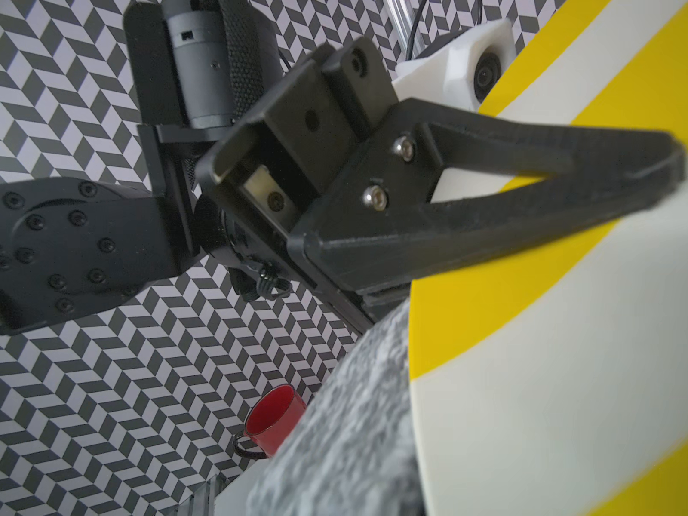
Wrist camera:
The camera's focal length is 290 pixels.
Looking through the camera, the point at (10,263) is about 12.6 centimetres away.
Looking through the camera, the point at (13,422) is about 46.5 centimetres away.
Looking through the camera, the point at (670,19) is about 7.1 centimetres away.
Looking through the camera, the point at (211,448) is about 58.8 centimetres away.
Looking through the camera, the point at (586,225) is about 5.9 centimetres away.
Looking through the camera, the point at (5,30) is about 40.8 centimetres away.
